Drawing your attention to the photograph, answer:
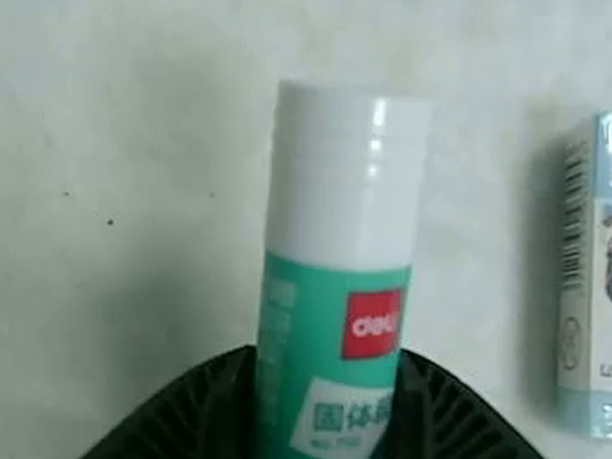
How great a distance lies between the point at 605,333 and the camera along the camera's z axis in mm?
139

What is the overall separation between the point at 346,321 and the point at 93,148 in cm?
6.8

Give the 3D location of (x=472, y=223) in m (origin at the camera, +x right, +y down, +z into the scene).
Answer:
(0.033, -0.001, 0.156)

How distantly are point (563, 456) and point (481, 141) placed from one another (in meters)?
0.064

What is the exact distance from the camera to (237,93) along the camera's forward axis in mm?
158

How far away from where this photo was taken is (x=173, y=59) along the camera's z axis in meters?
0.159

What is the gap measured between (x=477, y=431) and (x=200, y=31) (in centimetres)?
9.5

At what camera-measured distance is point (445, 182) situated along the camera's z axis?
0.515 ft

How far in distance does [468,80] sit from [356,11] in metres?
0.026

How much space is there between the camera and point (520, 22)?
6.42 inches

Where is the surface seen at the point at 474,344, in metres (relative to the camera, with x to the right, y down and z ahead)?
(0.033, 0.022, 0.152)

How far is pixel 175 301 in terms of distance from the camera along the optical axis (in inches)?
5.95

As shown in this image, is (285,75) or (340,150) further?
(285,75)

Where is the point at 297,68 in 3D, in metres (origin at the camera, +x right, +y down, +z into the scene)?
(-0.001, -0.031, 0.160)

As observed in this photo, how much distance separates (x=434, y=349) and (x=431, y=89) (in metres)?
0.052

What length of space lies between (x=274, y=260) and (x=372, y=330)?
0.017 metres

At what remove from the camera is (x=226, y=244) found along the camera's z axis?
0.503 feet

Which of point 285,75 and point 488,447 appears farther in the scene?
point 285,75

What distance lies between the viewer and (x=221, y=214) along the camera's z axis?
0.154 metres

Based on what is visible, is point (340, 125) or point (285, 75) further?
point (285, 75)

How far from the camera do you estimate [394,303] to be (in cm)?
11.5
